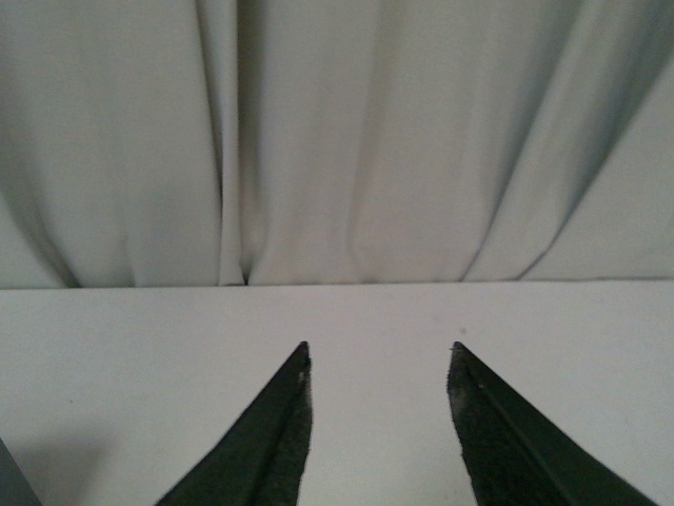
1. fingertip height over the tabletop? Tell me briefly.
I'd estimate 25.0 cm.
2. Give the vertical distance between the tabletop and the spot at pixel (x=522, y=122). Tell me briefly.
It's 23.1 cm up.
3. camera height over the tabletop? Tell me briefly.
The camera is at 32.0 cm.
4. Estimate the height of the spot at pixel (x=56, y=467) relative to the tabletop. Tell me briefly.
Its height is 0.0 cm.
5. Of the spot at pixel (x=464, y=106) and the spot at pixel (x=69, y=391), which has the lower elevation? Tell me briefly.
The spot at pixel (x=69, y=391) is lower.
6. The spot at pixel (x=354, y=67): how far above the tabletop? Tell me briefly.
Its height is 27.7 cm.
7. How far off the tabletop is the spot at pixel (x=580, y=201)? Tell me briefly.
Its height is 14.6 cm.
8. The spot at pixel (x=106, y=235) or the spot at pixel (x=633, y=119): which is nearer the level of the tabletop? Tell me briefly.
The spot at pixel (x=106, y=235) is lower.
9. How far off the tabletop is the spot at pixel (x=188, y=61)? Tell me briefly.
It's 27.6 cm up.
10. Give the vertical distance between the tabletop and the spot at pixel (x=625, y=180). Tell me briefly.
It's 17.6 cm up.
